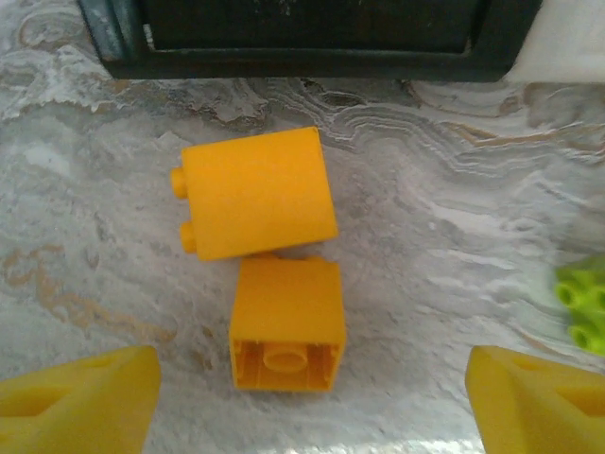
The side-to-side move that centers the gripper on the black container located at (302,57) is 3 mm left.
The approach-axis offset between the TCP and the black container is 48 mm.
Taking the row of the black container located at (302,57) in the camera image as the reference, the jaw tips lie below it.
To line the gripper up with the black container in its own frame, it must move 70 mm up.
